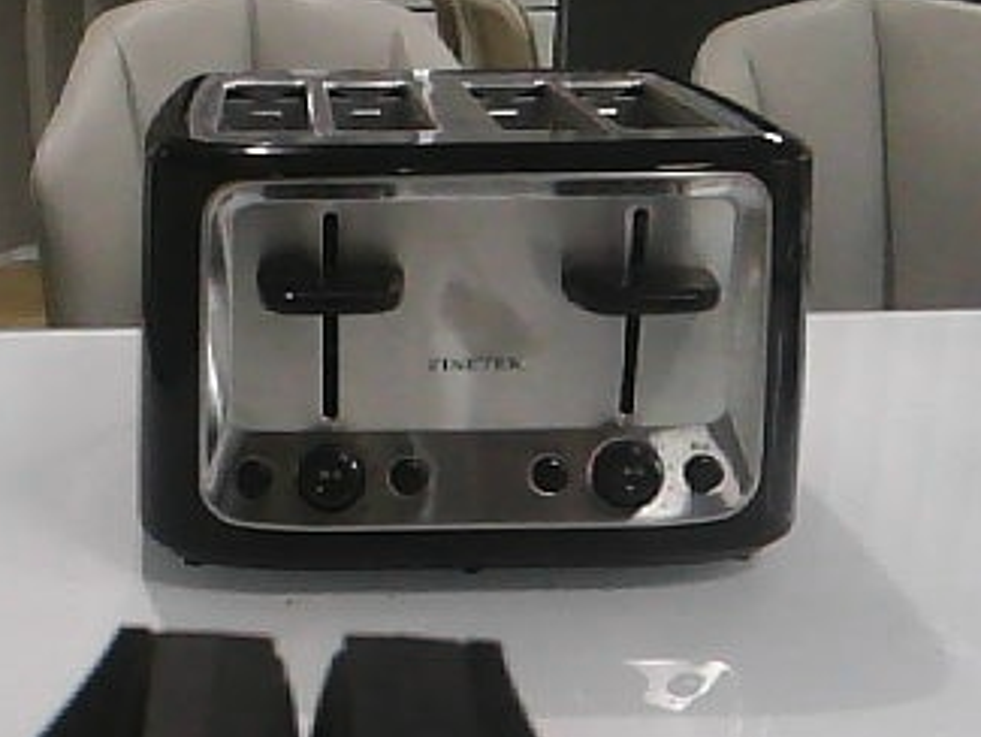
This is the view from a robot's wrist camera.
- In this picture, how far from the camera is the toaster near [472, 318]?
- 56.4 cm
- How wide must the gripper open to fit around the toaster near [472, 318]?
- 25.3 cm
